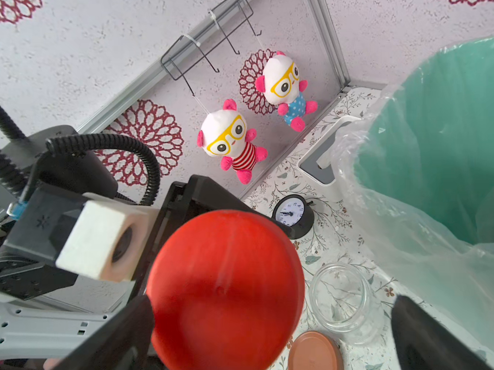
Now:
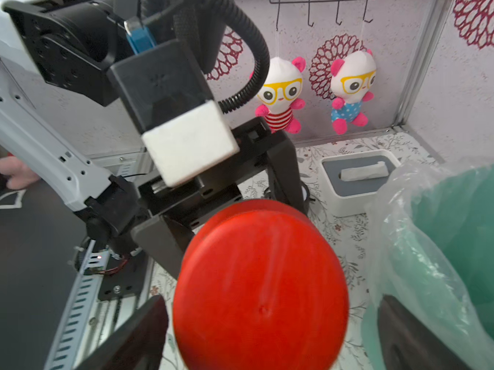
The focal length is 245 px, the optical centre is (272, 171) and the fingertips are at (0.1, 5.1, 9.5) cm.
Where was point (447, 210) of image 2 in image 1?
[394, 142]
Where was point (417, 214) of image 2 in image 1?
[365, 169]
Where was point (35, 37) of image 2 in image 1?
out of view
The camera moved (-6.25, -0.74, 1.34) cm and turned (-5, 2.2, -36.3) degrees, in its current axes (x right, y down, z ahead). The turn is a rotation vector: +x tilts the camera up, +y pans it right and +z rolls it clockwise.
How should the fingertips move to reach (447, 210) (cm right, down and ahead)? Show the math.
Match in image 1: (394, 142)
Lens distortion: small
With the camera's turn undone = (394, 142) rotated by (5, -2.2, 36.3) degrees = (383, 196)
Parallax in x = 383 - 447 = -64 px
Pixels from centre = 383 - 272 = 111 px
Depth = (focal length * move right - pixels from centre * move ahead) / parallax = (245 * (-6.25) - 111 * 1.34) / (-64) = (-1531.25 - 148.74) / (-64) = -1679.99 / (-64) = 26.2 cm
Right of the camera ~ 18.6 cm
Down from the camera ~ 3.8 cm
Offset = (right, down, depth) - fingertips = (18.6, 3.8, 26.2) - (0.1, 5.1, 9.5) = (18.5, -1.3, 16.7) cm
Is that point where the fingertips would close? no
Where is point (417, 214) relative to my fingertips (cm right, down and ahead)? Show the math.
Match in image 1: (365, 169)
Lens distortion: small
With the camera's turn undone = (365, 169) rotated by (5, -2.2, 36.3) degrees = (344, 201)
Parallax in x = 344 - 417 = -73 px
Pixels from centre = 344 - 272 = 72 px
Depth = (focal length * move right - pixels from centre * move ahead) / parallax = (245 * (-6.25) - 72 * 1.34) / (-73) = (-1531.25 - 96.48) / (-73) = -1627.73 / (-73) = 22.3 cm
Right of the camera ~ 13.2 cm
Down from the camera ~ 3.6 cm
Offset = (right, down, depth) - fingertips = (13.2, 3.6, 22.3) - (0.1, 5.1, 9.5) = (13.1, -1.5, 12.8) cm
Is that point where the fingertips would close? no
